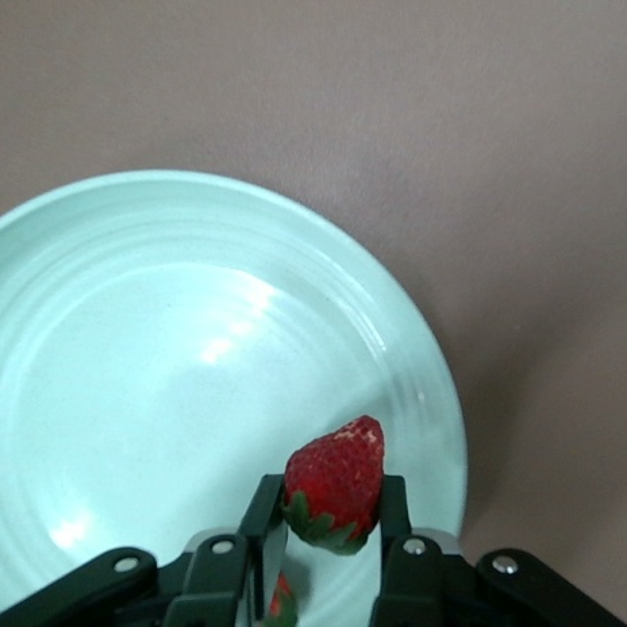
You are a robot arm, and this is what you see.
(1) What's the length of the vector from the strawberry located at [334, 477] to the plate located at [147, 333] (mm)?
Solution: Approx. 97 millimetres.
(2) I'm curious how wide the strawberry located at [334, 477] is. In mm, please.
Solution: Approx. 26 millimetres.
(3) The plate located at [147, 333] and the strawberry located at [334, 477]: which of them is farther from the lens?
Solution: The plate.
